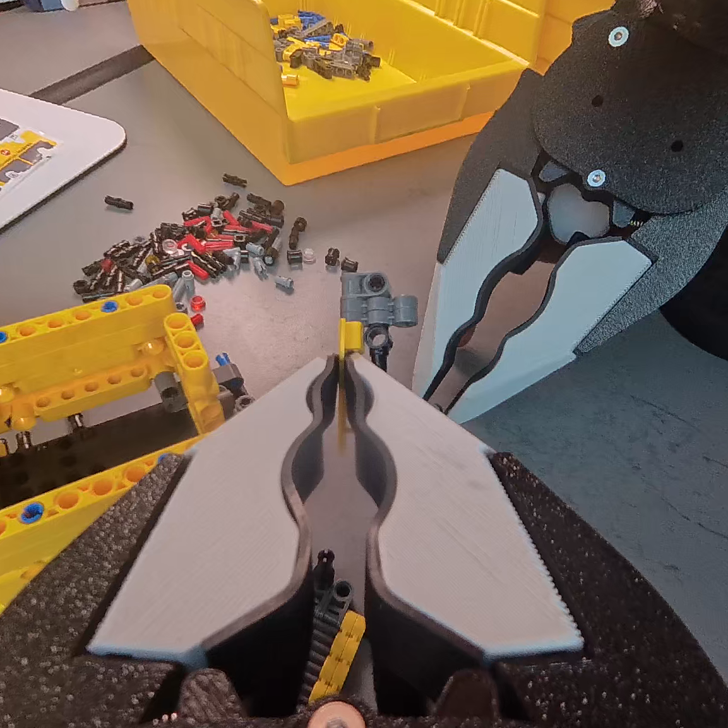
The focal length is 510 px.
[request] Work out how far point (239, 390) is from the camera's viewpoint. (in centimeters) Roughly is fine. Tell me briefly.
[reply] The range from the camera to point (239, 390) is 20 cm.
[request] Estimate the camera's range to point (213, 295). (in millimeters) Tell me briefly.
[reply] From where the picture was taken, point (213, 295) is about 277 mm away.
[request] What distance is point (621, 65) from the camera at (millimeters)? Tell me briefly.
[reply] The distance from the camera to point (621, 65) is 182 mm.
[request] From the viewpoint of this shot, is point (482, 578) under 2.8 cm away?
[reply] no
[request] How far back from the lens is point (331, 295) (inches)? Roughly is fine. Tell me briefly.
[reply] From the lens, point (331, 295) is about 11 in away.
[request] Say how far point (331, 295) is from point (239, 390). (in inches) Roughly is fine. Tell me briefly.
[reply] The vector from point (331, 295) to point (239, 390) has a length of 4 in.
